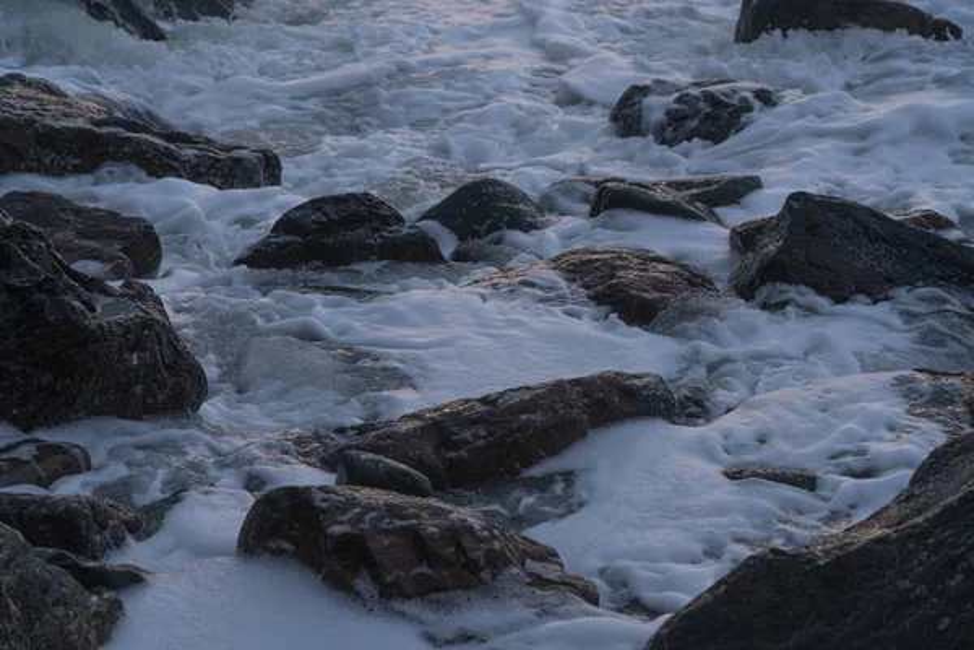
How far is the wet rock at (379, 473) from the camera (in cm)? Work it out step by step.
Edges: (337, 468), (432, 483)
True size ≈ 26.4 cm
Size in the image = √((432 − 337)² + (483 − 468)²) = 96 px
Focal length ≈ 1350 px
Depth = focal length × true size ÷ size in the image = 1350 × 26.4 ÷ 96 = 371.2 cm
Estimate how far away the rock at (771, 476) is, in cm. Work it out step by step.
Edges: (723, 470), (817, 483)
True size ≈ 28.7 cm
Size in the image = √((817 − 723)² + (483 − 470)²) = 95 px
Depth = focal length × true size ÷ size in the image = 1350 × 28.7 ÷ 95 = 407.8 cm
